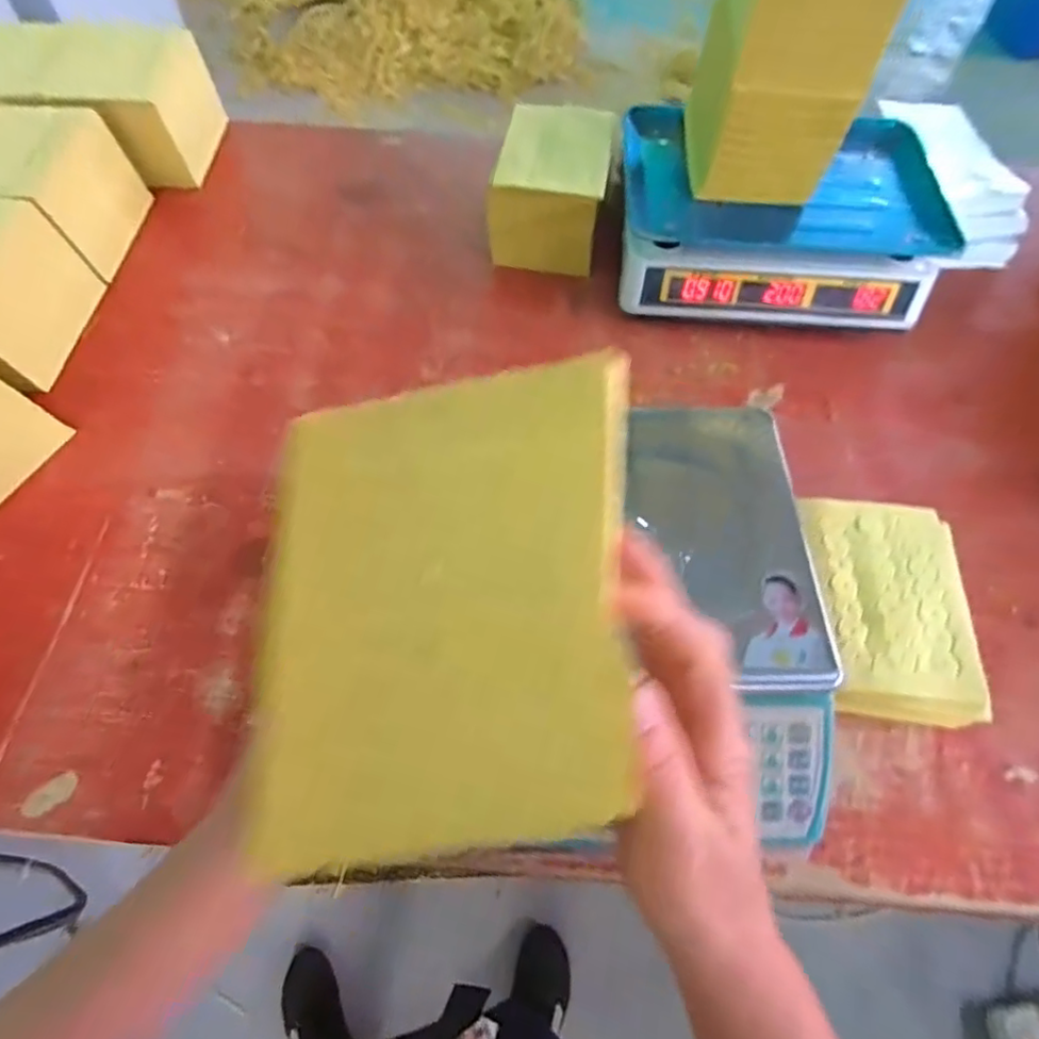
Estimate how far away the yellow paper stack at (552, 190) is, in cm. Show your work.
Endpoints: (564, 105), (534, 272)
Physical size ~ 19.8 cm
Size in the image = sqrt((564 - 534)**2 + (272 - 105)**2) = 170 px
Focal length ~ 620 px
Depth = focal length * physical size / size in the image = 620 * 19.8 / 170 = 72.2 cm
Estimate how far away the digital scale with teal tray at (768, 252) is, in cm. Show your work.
Endpoints: (624, 218), (962, 236)
Physical size ~ 38.0 cm
Size in the image = sqrt((962 - 624)**2 + (236 - 218)**2) = 338 px
Depth = focal length * physical size / size in the image = 620 * 38.0 / 338 = 69.7 cm
